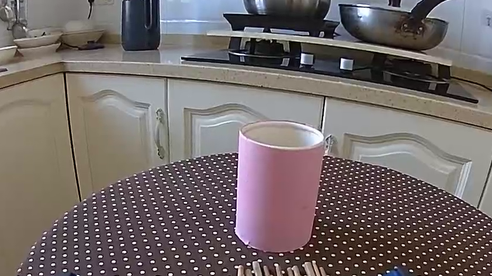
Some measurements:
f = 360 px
Would the kettle get closer to the centre if the camera's view shifted right?
Answer: no
Should someone behind the camera, looking the same way, grab the kettle with their right or left hand to avoid reaching across their body?
Answer: left
